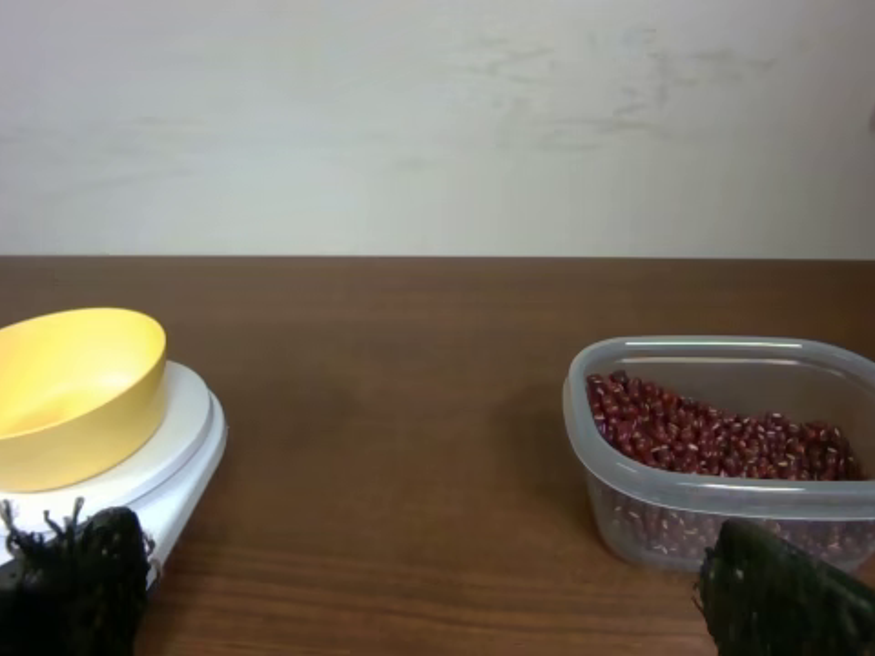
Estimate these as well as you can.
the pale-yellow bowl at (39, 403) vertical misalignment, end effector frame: down by 4.4 inches
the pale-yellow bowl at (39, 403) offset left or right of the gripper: left by 9.1 inches
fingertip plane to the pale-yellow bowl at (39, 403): 8.7 inches
